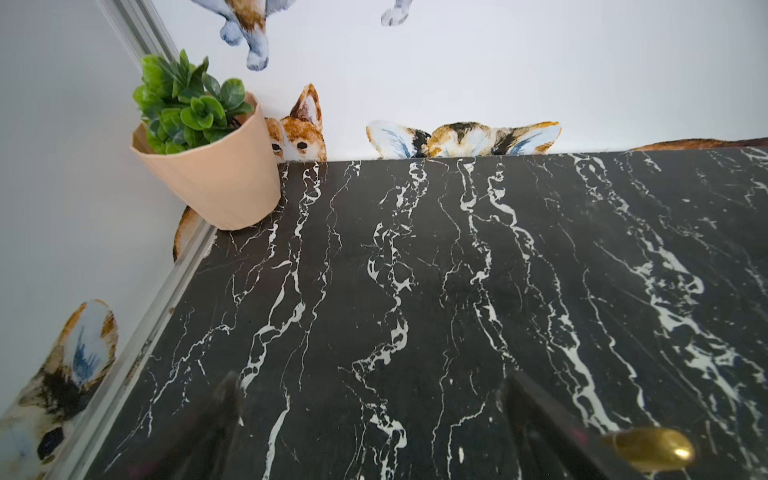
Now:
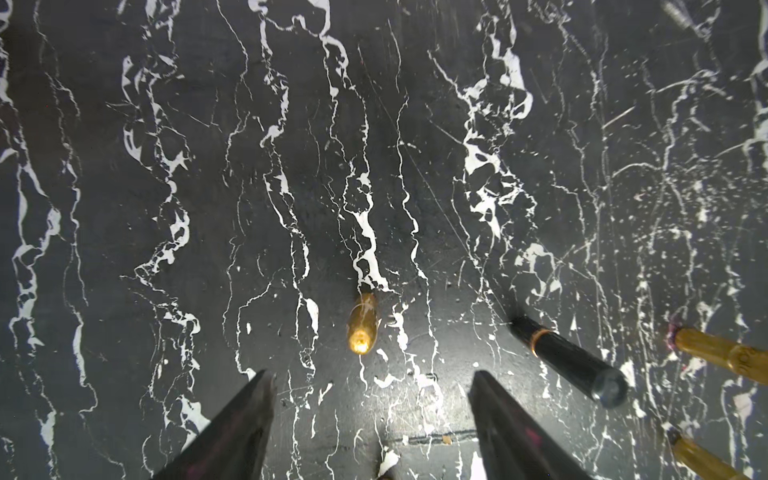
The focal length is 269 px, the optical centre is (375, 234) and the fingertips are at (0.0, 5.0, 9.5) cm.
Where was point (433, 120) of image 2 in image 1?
[615, 284]
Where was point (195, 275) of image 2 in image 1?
[408, 381]
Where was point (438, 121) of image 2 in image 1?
[620, 285]
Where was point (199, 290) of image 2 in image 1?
[409, 397]
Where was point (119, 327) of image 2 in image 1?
[323, 421]
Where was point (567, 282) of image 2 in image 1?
out of view
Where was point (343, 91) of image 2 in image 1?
[534, 256]
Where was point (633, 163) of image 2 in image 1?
out of view
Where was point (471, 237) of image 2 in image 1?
[703, 394]
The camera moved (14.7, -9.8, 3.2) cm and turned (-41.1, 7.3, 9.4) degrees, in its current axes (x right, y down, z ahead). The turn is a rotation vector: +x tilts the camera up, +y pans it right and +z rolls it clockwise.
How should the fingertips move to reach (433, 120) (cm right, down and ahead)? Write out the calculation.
In image 1: (615, 284)
Lens distortion: small
Without the rotation = (615, 284) rotated by (41.1, -7.3, -9.4) degrees = (585, 37)
Disparity in x = 585 - 433 = 152 px
Pixels from centre = 585 - 375 = 210 px
Depth = (focal length * move right - pixels from centre * move ahead) / disparity = (269 * 14.7 - 210 * 3.2) / 152 = (3954.3 - 672) / 152 = 3282.3 / 152 = 21.6 cm
Right of the camera: about 4.7 cm
Down from the camera: about -8.6 cm
From the fingertips = (right, down, depth) - fingertips = (4.7, -8.6, 21.6) - (0.0, 5.0, 9.5) = (4.7, -13.6, 12.1) cm
Is that point where the fingertips would close? no
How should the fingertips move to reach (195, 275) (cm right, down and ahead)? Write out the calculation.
In image 1: (408, 381)
Lens distortion: small
Without the rotation = (408, 381) rotated by (41.1, -7.3, -9.4) degrees = (376, 171)
Disparity in x = 376 - 195 = 181 px
Pixels from centre = 376 - 375 = 1 px
Depth = (focal length * move right - pixels from centre * move ahead) / disparity = (269 * 14.7 - 1 * 3.2) / 181 = (3954.3 - 3.2) / 181 = 3951.1 / 181 = 21.8 cm
Right of the camera = (x - centre x) * depth / focal length = (195 - 375) * 21.8 / 269 = -14.6 cm
Down from the camera = (y - centre y) * depth / focal length = (275 - 234) * 21.8 / 269 = 3.3 cm
From the fingertips = (right, down, depth) - fingertips = (-14.6, 3.3, 21.8) - (0.0, 5.0, 9.5) = (-14.6, -1.7, 12.3) cm
Is that point where the fingertips would close? no
